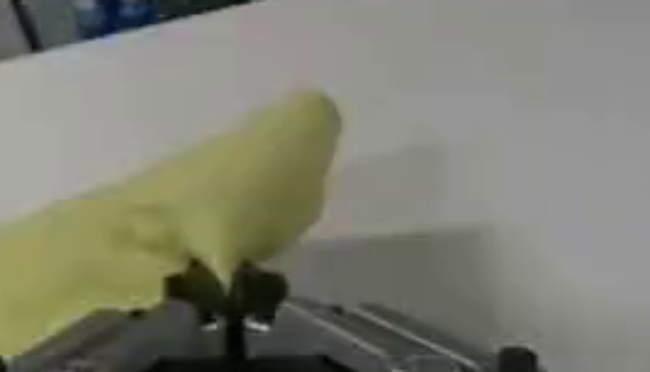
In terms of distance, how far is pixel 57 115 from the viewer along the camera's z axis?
486 mm

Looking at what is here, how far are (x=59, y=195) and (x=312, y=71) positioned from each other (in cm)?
16.0

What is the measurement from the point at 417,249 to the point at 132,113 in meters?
0.216

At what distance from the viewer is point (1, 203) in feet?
1.362

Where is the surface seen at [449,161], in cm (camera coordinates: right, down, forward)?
(5.4, -1.1, 37.2)

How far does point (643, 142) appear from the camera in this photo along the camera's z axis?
359 mm

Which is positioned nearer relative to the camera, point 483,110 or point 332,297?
point 332,297

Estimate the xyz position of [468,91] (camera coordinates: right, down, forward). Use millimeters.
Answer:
(71, -48, 417)

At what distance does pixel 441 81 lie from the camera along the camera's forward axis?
0.429 m

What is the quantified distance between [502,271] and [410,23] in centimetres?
22.2

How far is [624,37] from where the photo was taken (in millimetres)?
431

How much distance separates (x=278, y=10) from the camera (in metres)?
0.541

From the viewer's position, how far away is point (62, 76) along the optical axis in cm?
53.1

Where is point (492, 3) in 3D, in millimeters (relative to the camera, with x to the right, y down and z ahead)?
(98, -109, 490)

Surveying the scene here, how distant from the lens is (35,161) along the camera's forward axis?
44.6 centimetres

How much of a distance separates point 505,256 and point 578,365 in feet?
0.181

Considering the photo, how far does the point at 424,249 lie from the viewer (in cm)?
32.8

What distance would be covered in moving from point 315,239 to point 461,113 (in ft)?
0.351

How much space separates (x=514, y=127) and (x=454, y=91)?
1.83 inches
